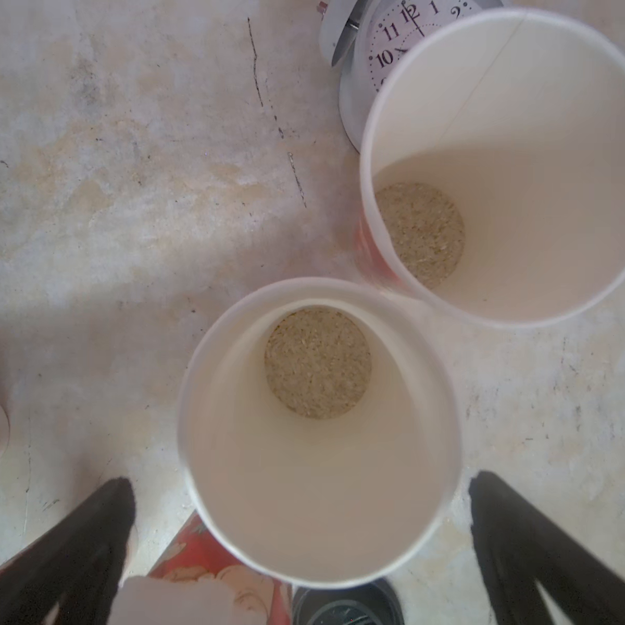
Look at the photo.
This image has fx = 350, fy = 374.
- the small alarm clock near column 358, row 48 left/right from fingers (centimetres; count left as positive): -3.6
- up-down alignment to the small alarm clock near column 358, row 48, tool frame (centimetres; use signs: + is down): -12.7
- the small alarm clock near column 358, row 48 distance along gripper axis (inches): 8.2
